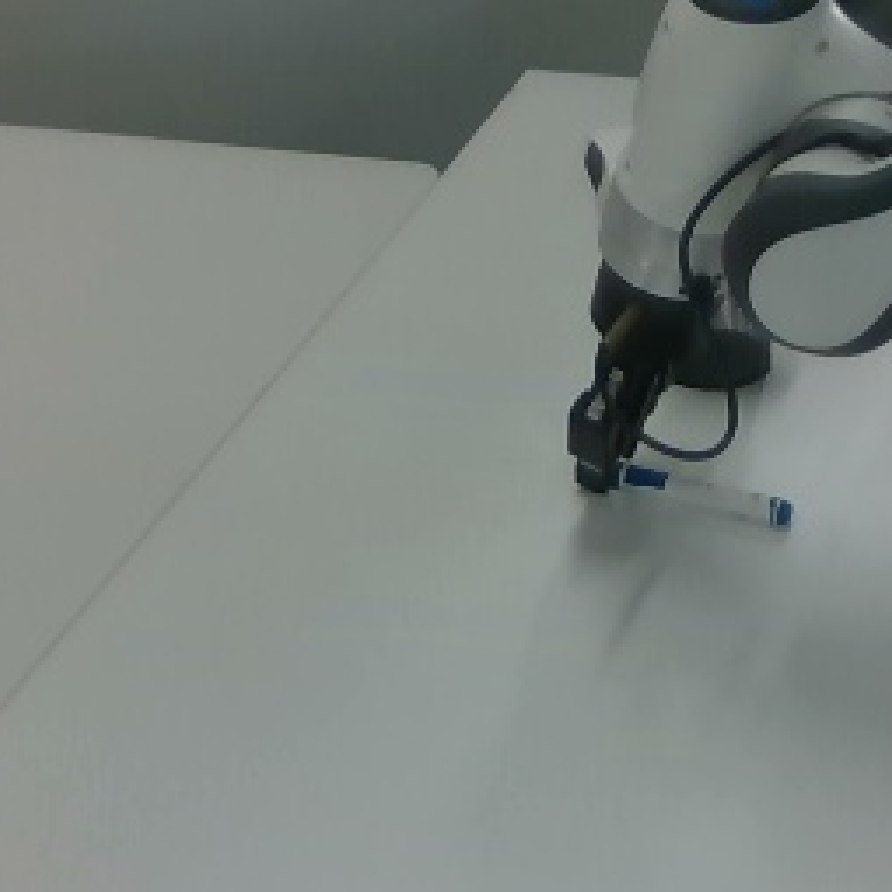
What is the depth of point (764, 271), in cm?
105.7
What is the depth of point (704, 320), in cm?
123.1
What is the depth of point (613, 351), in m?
1.25
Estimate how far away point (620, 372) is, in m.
1.26
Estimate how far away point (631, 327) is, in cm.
123.0
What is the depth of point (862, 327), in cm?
106.1
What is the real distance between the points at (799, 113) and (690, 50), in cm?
7.0
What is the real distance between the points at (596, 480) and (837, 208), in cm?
33.4
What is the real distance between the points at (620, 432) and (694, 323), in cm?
9.8
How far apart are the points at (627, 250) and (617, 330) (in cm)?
6.2
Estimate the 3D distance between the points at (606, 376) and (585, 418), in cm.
2.9
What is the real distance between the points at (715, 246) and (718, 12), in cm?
13.9
